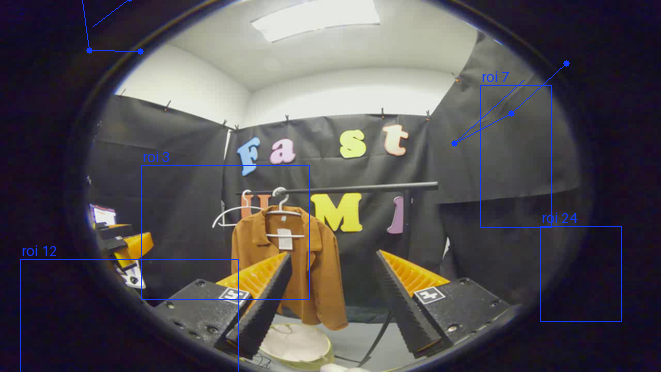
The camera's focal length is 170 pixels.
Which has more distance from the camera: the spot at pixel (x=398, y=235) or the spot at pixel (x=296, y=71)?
The spot at pixel (x=296, y=71)
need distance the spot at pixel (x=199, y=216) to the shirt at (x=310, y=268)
Roughly 1.11 meters
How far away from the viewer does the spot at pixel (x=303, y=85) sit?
Roughly 1.82 meters
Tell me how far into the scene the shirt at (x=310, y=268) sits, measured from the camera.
Roughly 0.54 meters
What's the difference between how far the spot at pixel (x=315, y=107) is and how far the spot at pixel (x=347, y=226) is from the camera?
Roughly 0.59 meters
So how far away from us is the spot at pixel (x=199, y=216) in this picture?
Roughly 1.01 meters
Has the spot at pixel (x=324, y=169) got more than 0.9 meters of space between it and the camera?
Yep
